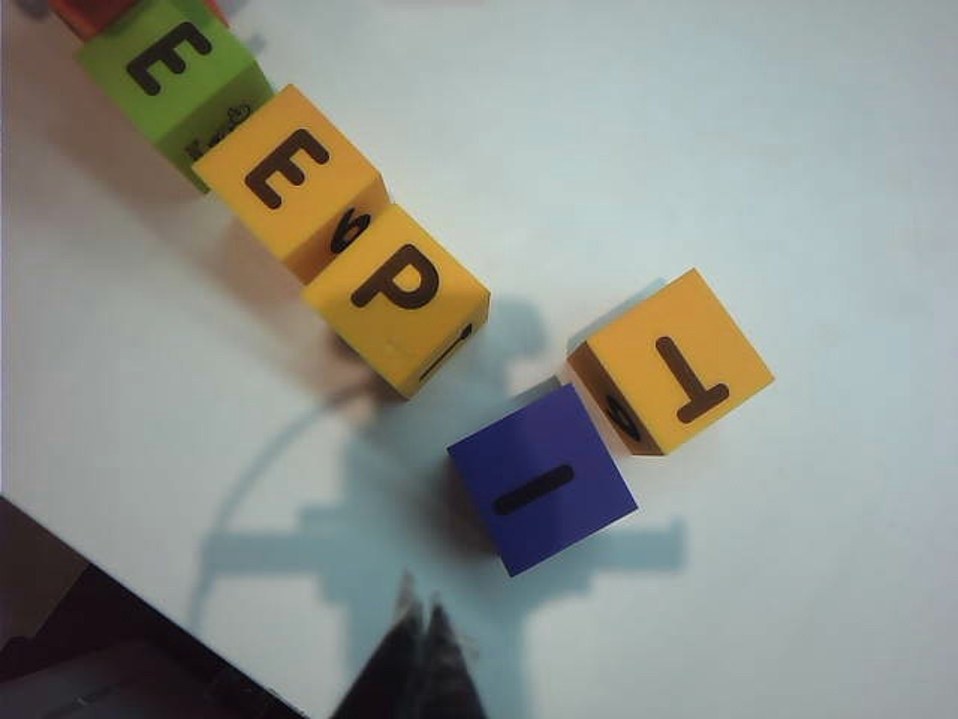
left/right shift for the purple block = 0.026 m right
